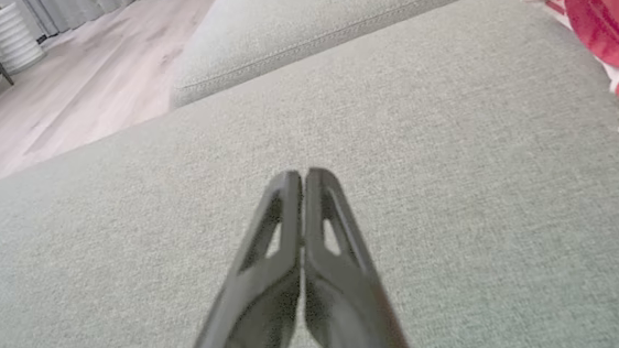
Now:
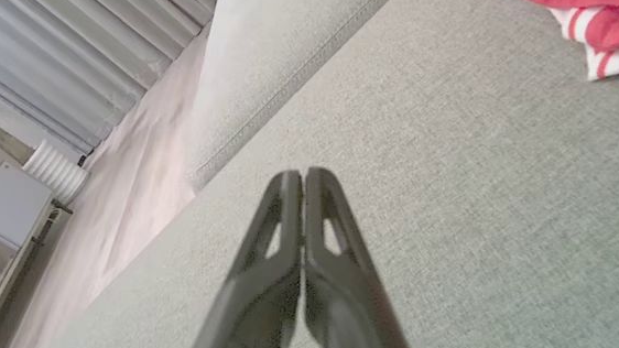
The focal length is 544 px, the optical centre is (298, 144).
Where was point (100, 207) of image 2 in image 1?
[45, 90]
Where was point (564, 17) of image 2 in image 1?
[616, 73]
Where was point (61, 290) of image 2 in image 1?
out of view
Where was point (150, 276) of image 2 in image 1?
[122, 157]
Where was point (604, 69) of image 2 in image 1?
out of view
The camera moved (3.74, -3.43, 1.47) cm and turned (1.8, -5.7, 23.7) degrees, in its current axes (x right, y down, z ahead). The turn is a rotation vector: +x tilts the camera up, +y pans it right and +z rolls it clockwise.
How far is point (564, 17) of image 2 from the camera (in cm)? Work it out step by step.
Same point in image 1: (616, 73)
Lens distortion: small
Without the rotation = (616, 73) rotated by (-1.8, 5.7, -23.7) degrees = (632, -54)
Disparity in y = -54 - 17 = -71 px
Pixels from centre = -54 - 144 = -198 px
Depth = (focal length · move down - pixels from centre · move ahead) / disparity = (544 · (-3.43) - (-198) · 1.47) / (-71) = (-1865.92 - (-291.06)) / (-71) = -1574.86 / (-71) = 22.2 cm
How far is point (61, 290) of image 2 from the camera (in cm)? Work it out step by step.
Same point in image 1: out of view, so can't triangulate
Estimated depth ≈ 224.2 cm
